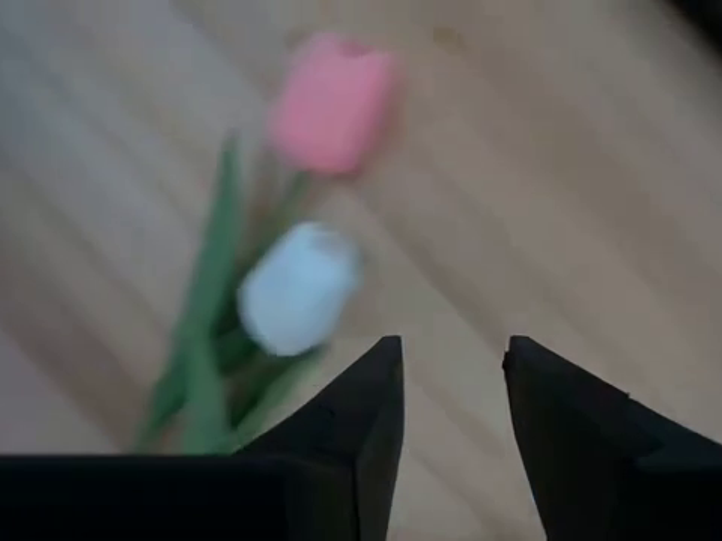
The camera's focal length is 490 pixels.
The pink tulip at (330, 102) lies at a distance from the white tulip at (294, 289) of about 6.4 cm.
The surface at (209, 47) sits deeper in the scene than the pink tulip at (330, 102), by 2.6 cm.
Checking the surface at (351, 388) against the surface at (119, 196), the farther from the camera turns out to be the surface at (119, 196).
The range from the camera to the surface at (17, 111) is 21.0 cm.
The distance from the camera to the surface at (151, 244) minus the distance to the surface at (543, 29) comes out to 3.2 cm.
